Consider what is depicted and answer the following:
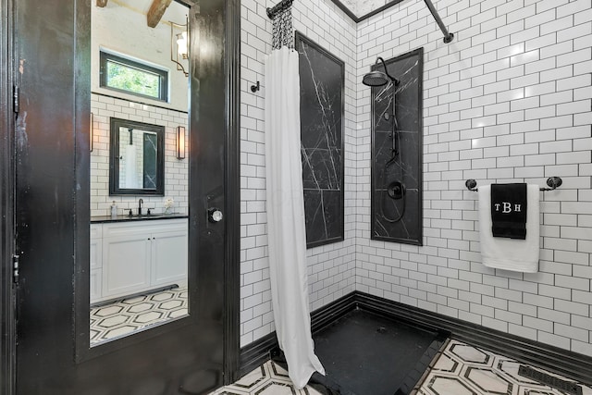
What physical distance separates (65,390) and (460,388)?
1956 millimetres

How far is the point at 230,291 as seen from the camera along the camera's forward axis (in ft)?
5.40

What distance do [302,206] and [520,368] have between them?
68.3 inches

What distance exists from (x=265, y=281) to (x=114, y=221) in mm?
972

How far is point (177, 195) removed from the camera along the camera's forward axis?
4.85 feet

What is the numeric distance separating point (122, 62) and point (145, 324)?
1254 millimetres

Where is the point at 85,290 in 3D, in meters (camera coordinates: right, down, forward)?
(-0.89, 0.40, 1.18)

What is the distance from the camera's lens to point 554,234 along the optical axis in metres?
1.77

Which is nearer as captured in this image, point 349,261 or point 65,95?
point 65,95

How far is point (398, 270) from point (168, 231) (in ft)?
6.25

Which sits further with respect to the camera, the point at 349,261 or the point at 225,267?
the point at 349,261

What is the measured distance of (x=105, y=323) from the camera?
1250mm

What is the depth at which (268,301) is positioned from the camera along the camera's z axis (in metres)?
1.89

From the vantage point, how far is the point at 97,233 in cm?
122

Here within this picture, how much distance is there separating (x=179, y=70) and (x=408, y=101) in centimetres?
182

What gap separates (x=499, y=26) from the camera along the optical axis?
1.94 metres

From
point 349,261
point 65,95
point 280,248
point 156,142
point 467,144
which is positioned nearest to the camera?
point 65,95

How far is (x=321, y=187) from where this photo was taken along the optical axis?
7.56 ft

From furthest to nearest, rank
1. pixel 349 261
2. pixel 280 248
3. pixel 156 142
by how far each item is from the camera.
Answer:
pixel 349 261
pixel 280 248
pixel 156 142

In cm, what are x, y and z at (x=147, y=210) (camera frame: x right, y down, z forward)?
(-76, 7, 142)

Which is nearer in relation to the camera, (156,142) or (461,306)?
(156,142)

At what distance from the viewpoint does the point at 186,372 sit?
58.2 inches

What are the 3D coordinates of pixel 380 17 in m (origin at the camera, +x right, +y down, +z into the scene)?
(0.77, -1.65, 2.54)
